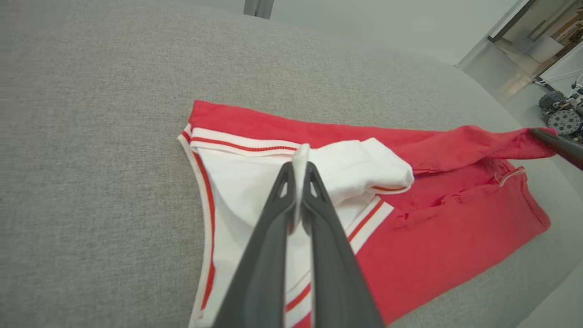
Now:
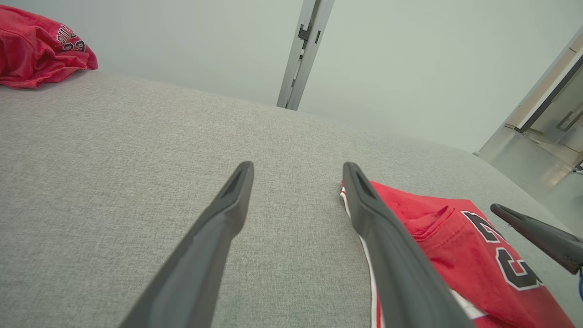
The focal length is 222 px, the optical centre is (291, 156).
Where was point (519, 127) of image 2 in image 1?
[492, 37]
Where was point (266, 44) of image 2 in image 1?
out of view
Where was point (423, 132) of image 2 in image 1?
[408, 44]
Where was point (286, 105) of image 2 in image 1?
[256, 12]
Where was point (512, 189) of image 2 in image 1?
[494, 107]
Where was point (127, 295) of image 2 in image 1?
[118, 294]
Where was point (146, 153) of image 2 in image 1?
[86, 100]
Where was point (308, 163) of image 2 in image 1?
[301, 93]
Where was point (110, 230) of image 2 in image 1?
[68, 217]
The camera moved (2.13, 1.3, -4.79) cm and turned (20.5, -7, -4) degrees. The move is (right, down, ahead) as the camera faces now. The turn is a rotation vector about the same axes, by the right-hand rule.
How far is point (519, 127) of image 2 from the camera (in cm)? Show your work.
In image 1: (492, 37)
Lens distortion: too large to triangulate
Depth by eye ≈ 338.4 cm
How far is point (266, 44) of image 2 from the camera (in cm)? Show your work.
In image 1: out of view, so can't triangulate
Depth by eye ≈ 63.9 cm
